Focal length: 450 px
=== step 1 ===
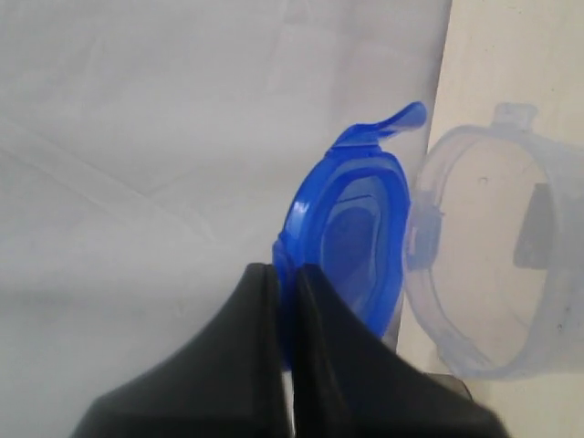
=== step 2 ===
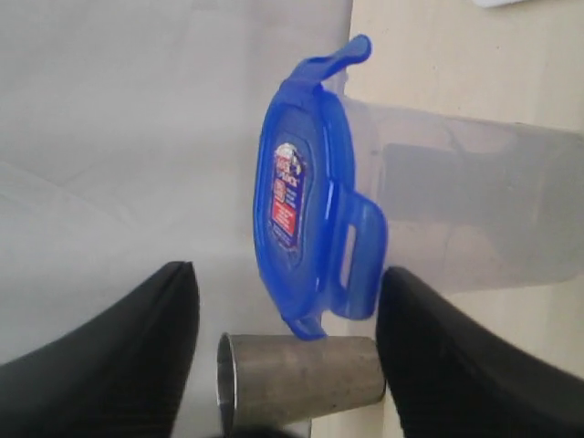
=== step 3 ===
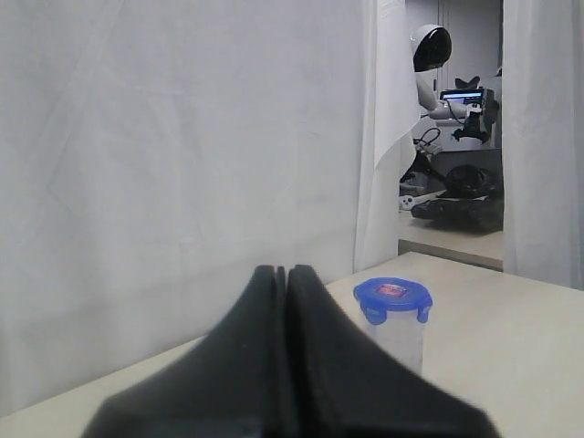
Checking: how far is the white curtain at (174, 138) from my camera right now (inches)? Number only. 28.7
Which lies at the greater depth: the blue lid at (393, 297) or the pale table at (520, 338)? pale table
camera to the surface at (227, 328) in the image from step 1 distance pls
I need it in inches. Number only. 3.3
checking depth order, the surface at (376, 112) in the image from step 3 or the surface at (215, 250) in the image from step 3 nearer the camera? surface at (215, 250) in the image from step 3
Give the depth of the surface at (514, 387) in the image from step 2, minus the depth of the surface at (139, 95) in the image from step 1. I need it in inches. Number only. -15.6
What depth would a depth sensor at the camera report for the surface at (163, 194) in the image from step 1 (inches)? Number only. 19.0
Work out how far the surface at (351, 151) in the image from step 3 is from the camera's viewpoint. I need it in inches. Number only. 39.9
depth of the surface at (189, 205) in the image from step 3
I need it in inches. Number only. 30.4
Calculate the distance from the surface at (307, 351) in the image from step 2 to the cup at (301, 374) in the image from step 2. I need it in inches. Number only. 0.9
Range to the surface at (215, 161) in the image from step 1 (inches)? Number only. 19.1
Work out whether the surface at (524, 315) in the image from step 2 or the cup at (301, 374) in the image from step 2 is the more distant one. cup at (301, 374) in the image from step 2
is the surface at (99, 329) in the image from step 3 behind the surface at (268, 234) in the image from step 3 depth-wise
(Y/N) N.
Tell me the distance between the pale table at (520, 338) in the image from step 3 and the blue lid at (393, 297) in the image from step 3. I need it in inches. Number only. 14.1
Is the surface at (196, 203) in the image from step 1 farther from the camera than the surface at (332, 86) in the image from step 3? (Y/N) N.
